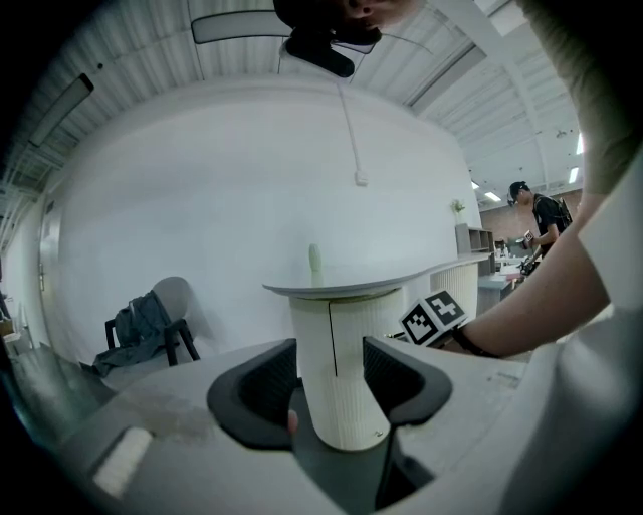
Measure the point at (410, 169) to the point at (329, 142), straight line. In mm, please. 743mm
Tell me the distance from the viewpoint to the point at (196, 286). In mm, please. 660mm
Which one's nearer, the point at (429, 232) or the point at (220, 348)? the point at (220, 348)
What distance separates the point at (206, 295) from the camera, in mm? 675mm
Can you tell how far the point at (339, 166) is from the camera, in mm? 912mm
